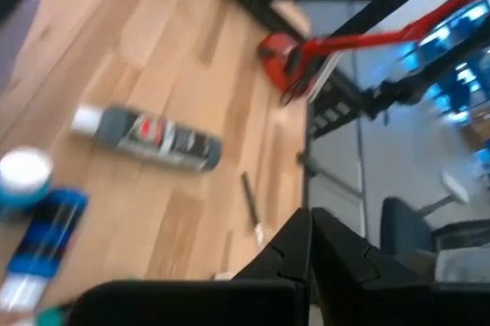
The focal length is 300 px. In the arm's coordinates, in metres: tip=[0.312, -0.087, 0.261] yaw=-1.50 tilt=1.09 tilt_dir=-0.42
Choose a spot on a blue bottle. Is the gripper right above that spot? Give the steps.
Blue bottle: pixel (35, 263)
Where the gripper would land: (108, 295)
Gap right in the picture: about -0.066 m
Gap up in the picture: about 0.015 m
Picture right, in the arm's axes = (cos(yaw), sin(yaw)) = (cos(-1.50), sin(-1.50)) = (0.071, -0.997)
Picture up, in the arm's axes = (-sin(yaw), cos(yaw)) = (0.997, 0.071)
Move = gap right * picture right + gap up * picture up = -0.066 * (0.071, -0.997) + 0.015 * (0.997, 0.071) = (0.010, 0.067) m
Goal = tip + move = (0.312, -0.087) + (0.010, 0.067) = (0.322, -0.020) m
Length of the move = sqrt(0.010^2 + 0.067^2) = 0.068 m
Lined up (within 0.02 m)? 0.068 >= 0.02, so no
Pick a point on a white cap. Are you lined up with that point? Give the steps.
White cap: pixel (25, 167)
Where the gripper would land: (108, 295)
Gap right in the picture: about -0.096 m
Gap up in the picture: about 0.061 m
Picture right, in the arm's axes = (cos(yaw), sin(yaw)) = (cos(-1.50), sin(-1.50)) = (0.071, -0.997)
Picture up, in the arm's axes = (-sin(yaw), cos(yaw)) = (0.997, 0.071)
Move = gap right * picture right + gap up * picture up = -0.096 * (0.071, -0.997) + 0.061 * (0.997, 0.071) = (0.054, 0.100) m
Goal = tip + move = (0.312, -0.087) + (0.054, 0.100) = (0.366, 0.013) m
Length of the move = sqrt(0.054^2 + 0.100^2) = 0.114 m
Lined up (within 0.02 m)? 0.114 >= 0.02, so no
